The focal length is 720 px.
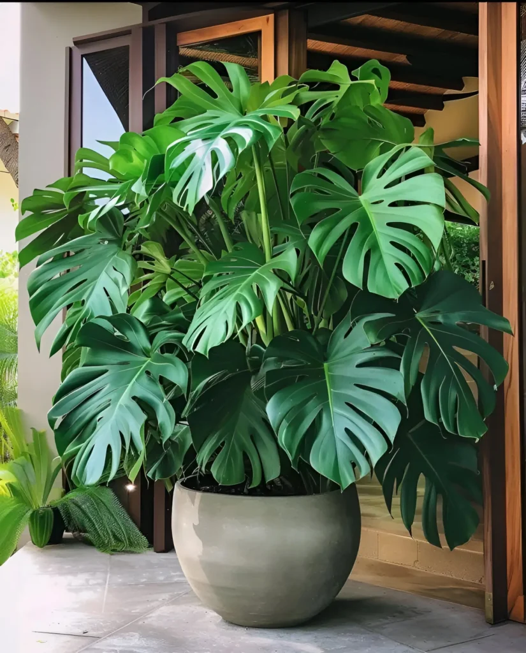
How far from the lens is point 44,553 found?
2953 mm

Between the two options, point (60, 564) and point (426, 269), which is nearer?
point (426, 269)

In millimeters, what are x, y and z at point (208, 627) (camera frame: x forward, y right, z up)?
(2133, -160, -891)

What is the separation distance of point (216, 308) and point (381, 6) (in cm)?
168

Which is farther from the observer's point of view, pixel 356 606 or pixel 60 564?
pixel 60 564

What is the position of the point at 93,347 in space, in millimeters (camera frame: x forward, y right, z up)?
(1897, -446, -56)

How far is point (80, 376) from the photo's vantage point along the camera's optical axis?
1888mm

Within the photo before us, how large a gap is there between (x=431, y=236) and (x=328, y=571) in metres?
0.99

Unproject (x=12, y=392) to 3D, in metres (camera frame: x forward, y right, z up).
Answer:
(4.00, -1.39, -0.37)

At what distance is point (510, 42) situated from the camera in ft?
7.38

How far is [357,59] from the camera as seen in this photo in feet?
9.77

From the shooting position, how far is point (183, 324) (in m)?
2.06

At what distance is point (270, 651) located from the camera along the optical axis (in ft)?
6.38

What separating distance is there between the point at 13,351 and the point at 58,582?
158 cm

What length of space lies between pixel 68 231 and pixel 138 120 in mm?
882

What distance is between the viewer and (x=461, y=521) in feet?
6.37

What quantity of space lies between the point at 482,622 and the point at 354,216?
1353 millimetres

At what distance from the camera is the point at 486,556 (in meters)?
2.18

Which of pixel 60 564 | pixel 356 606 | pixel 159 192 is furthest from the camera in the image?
pixel 60 564

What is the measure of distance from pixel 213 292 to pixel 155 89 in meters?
1.45

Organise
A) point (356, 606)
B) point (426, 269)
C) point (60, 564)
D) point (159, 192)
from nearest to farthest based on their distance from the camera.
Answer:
point (426, 269) → point (159, 192) → point (356, 606) → point (60, 564)

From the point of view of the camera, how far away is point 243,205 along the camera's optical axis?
281 cm

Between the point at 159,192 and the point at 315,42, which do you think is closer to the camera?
the point at 159,192
